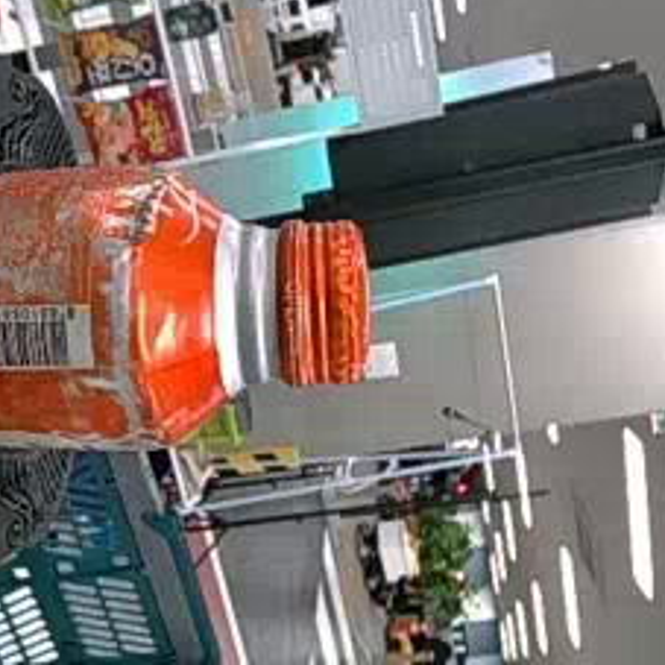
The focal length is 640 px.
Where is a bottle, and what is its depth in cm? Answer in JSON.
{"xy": [19, 300], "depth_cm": 12.6}
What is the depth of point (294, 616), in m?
5.167
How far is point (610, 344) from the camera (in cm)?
216.9
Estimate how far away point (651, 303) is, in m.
2.117
